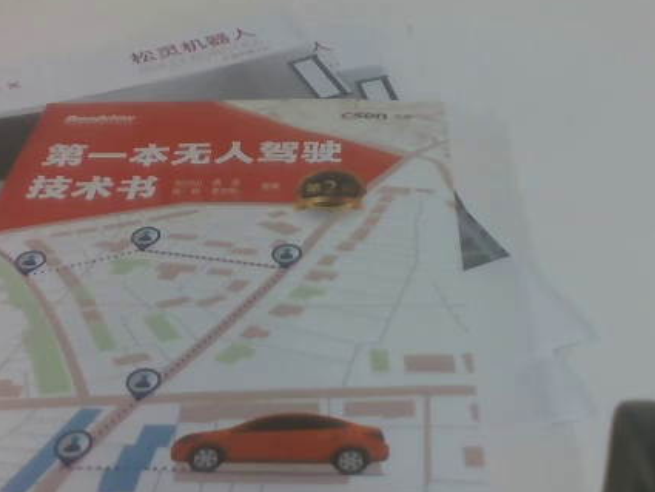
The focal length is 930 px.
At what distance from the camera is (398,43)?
496 mm

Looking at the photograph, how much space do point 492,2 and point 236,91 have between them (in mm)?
165

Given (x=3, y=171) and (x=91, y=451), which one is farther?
(x=3, y=171)

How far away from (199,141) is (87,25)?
177mm

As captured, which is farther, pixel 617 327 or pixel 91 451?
pixel 617 327

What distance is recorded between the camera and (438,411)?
0.885 feet

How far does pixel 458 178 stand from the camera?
395mm

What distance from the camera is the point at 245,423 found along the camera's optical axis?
0.268m

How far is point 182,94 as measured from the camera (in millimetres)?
461

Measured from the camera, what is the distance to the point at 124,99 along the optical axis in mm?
459

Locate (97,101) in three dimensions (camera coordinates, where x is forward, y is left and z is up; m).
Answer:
(0.458, 0.112, 0.071)

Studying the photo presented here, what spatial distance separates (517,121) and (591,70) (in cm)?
6.2

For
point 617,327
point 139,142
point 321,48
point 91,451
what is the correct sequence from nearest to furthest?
point 91,451 → point 617,327 → point 139,142 → point 321,48

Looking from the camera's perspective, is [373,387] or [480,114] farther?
[480,114]

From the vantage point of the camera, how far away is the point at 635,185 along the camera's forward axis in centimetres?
38.8

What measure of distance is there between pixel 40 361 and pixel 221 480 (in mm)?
78

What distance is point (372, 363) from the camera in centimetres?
28.6

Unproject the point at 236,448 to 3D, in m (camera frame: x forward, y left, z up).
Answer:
(0.261, 0.026, -0.057)

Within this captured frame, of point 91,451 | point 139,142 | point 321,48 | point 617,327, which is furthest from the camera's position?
point 321,48

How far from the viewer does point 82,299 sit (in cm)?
31.4

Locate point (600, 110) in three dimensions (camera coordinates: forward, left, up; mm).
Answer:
(436, -125, 62)

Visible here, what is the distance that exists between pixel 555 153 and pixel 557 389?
141 millimetres

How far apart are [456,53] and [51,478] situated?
12.46 inches
